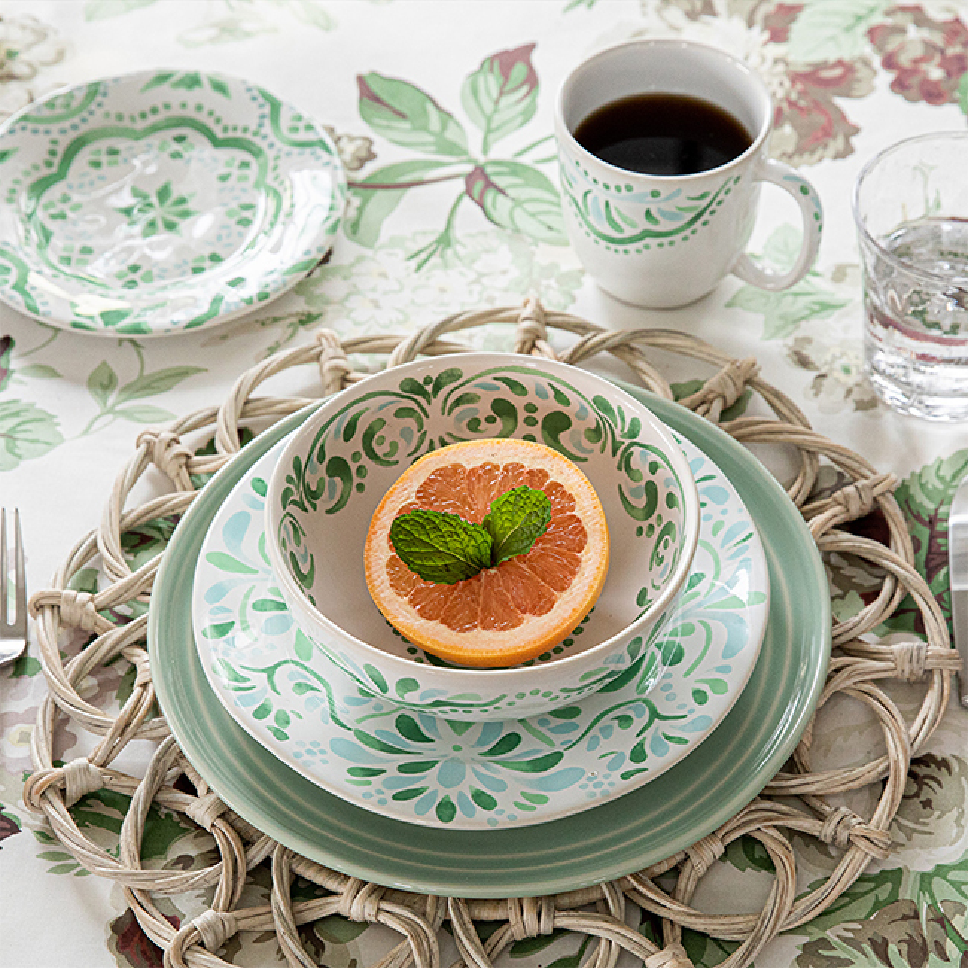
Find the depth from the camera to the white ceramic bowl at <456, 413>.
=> The white ceramic bowl at <456, 413> sits about 25.8 inches away.
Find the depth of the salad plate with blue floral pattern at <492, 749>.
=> The salad plate with blue floral pattern at <492, 749> sits about 22.7 inches away.
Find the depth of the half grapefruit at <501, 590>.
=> The half grapefruit at <501, 590> sits about 24.1 inches away.
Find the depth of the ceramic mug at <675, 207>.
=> The ceramic mug at <675, 207> sits about 28.0 inches away.
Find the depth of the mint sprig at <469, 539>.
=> The mint sprig at <469, 539> sits about 23.8 inches away.
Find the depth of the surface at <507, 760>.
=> The surface at <507, 760> sits about 22.6 inches away.
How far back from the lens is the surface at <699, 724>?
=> That's 22.5 inches.
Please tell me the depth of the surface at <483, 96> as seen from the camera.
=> Estimated at 34.5 inches.
